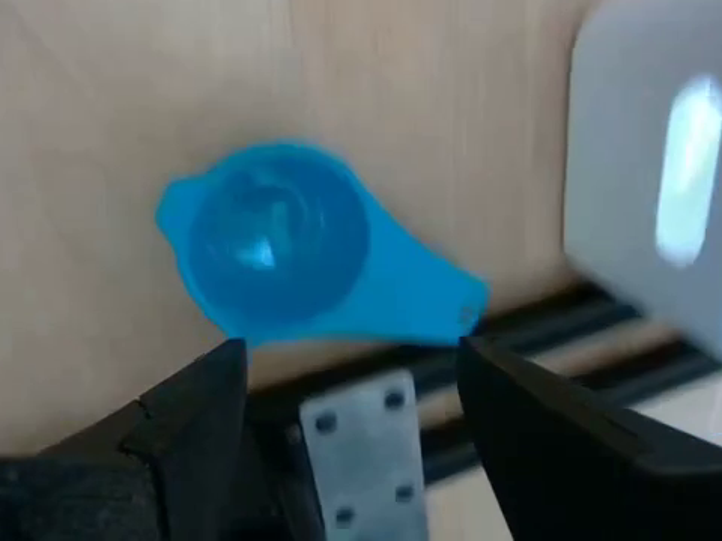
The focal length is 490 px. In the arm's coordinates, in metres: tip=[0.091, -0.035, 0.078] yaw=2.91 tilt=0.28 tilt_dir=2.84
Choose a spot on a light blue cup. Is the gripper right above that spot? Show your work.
Light blue cup: pixel (269, 239)
Spot straight below the gripper: (269, 242)
Offset right in the image ≈ 0.000 m
Offset up in the image ≈ 0.001 m
Image right, in the arm's axes = (cos(yaw), sin(yaw)) = (cos(2.91), sin(2.91)) = (-0.973, 0.230)
Image up, in the arm's axes = (-sin(yaw), cos(yaw)) = (-0.230, -0.973)
Move = offset right · image right + offset up · image up = 0.000 · (-0.973, 0.230) + 0.001 · (-0.230, -0.973) = (0.000, -0.001) m
New position = tip + move = (0.091, -0.035) + (0.000, -0.001) = (0.091, -0.036) m
Length of the move = √(0.000² + (-0.001)²) = 0.001 m
Lined up (within 0.02 m)? 0.001 < 0.02, so yes
